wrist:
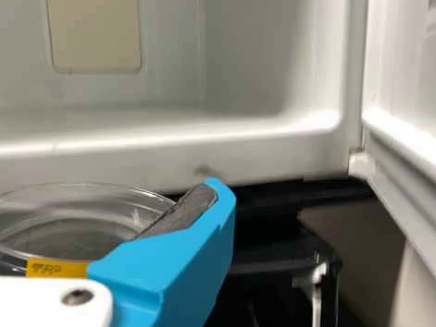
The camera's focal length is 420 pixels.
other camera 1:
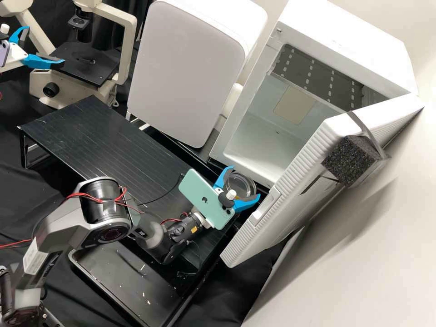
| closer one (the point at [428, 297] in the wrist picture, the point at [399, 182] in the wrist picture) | the point at [399, 182] in the wrist picture |
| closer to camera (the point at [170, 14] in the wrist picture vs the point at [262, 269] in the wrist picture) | the point at [262, 269] in the wrist picture |
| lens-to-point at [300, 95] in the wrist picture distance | 33.0 centimeters |
